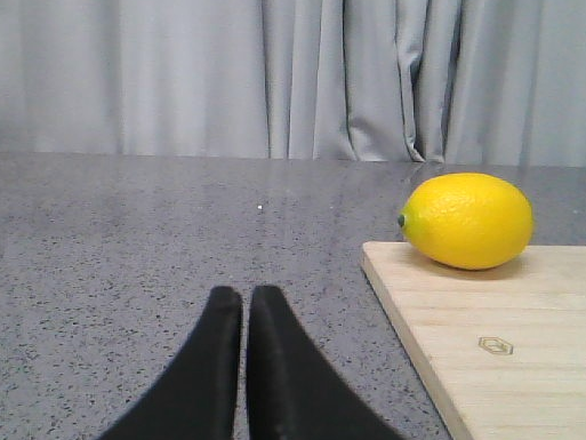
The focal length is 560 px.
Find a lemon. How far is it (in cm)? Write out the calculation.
Position in the image: (468, 220)
Endpoints: (399, 221), (532, 221)
Span in pixels = 532 − 399 = 133 px
Physical span ≈ 8.5 cm
Depth = focal length × physical span ÷ span in pixels = 560 × 8.5 ÷ 133 = 35.8 cm
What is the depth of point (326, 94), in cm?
72.6
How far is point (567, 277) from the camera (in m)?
0.39
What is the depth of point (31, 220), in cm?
51.4
